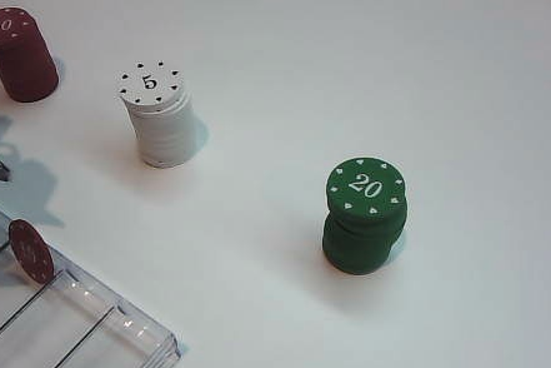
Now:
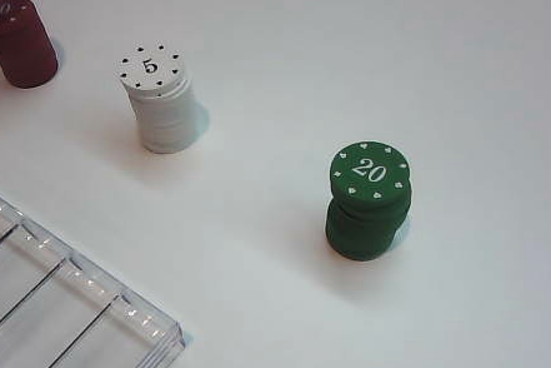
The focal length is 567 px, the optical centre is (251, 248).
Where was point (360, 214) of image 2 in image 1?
[356, 229]
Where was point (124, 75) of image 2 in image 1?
[124, 91]
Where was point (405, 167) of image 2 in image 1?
[401, 182]
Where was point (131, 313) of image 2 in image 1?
[127, 324]
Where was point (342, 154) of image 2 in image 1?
[339, 170]
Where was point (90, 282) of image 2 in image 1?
[87, 293]
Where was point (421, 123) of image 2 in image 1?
[415, 139]
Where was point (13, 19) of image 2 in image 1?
[14, 35]
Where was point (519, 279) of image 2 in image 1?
[512, 293]
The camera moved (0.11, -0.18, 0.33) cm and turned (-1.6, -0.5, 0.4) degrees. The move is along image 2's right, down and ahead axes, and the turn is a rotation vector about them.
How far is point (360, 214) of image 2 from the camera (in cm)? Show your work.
Match in image 1: (356, 229)
Lens distortion: small
Without the rotation = (356, 229) rotated by (1.6, 0.5, -0.4) degrees = (361, 212)
Shift in y = 212 − 214 = -2 px, too small to triangulate
Depth by eye ≈ 28.1 cm
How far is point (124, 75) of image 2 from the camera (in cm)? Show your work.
Match in image 1: (124, 91)
Lens distortion: small
Without the rotation = (124, 91) rotated by (1.6, 0.5, -0.4) degrees = (127, 75)
Shift in x = 127 − 124 = 3 px, too small to triangulate
Depth by eye ≈ 33.1 cm
